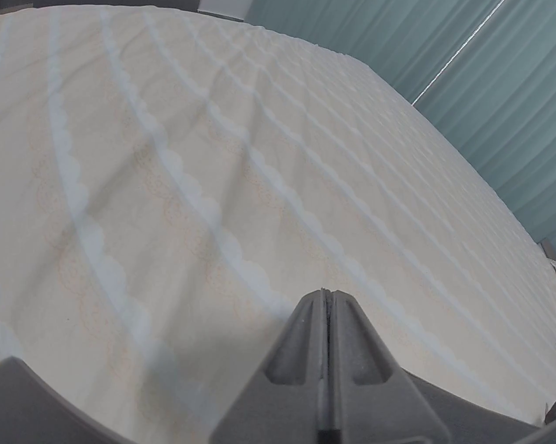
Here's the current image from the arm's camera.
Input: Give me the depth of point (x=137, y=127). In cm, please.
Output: 17.8 cm
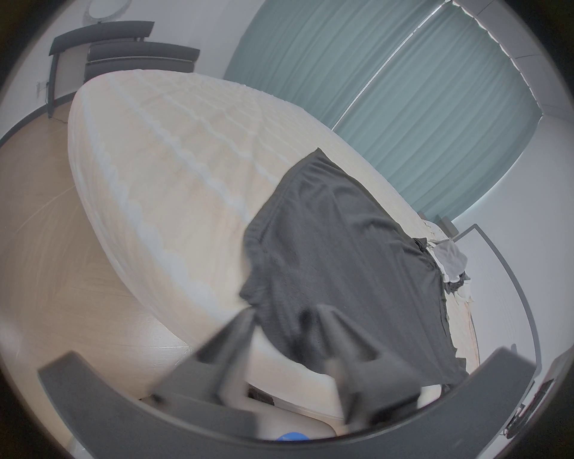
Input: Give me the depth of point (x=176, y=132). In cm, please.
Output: 15.1 cm
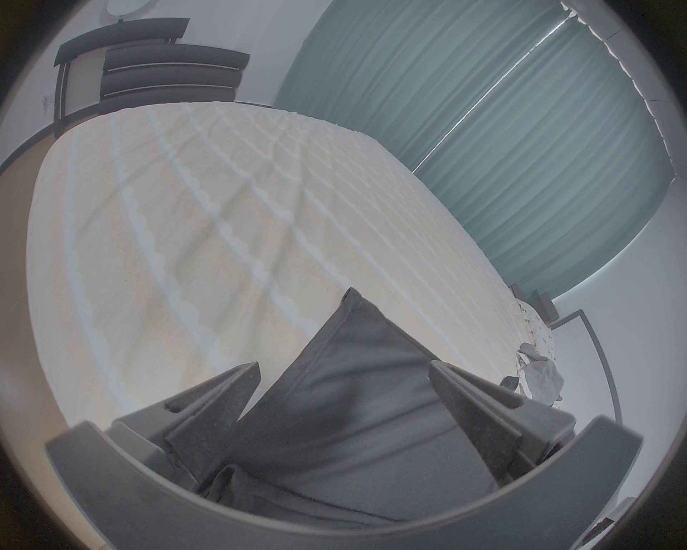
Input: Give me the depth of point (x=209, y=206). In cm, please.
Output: 17.5 cm
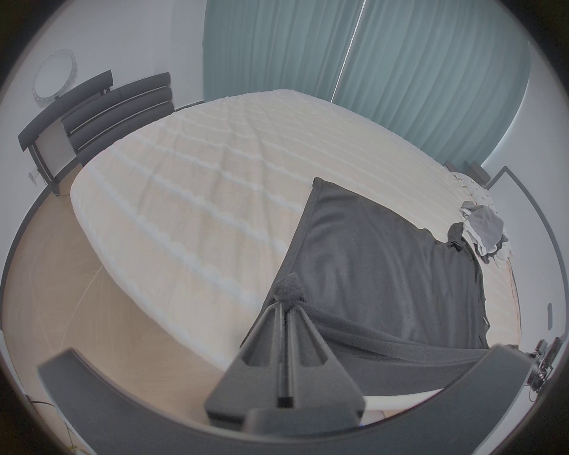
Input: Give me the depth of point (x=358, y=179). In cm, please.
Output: 33.9 cm
